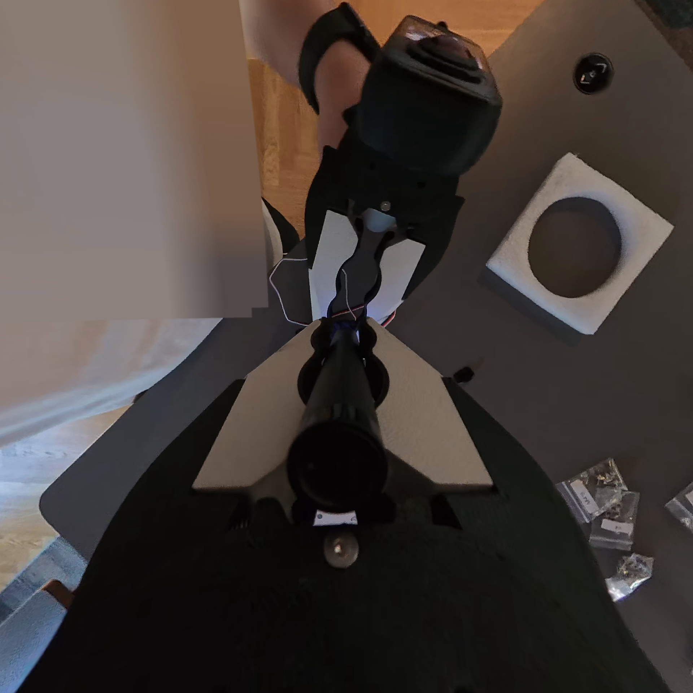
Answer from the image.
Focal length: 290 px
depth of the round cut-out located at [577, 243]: 275 mm
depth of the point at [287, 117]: 1274 mm
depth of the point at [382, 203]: 175 mm
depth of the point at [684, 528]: 292 mm
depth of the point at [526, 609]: 43 mm
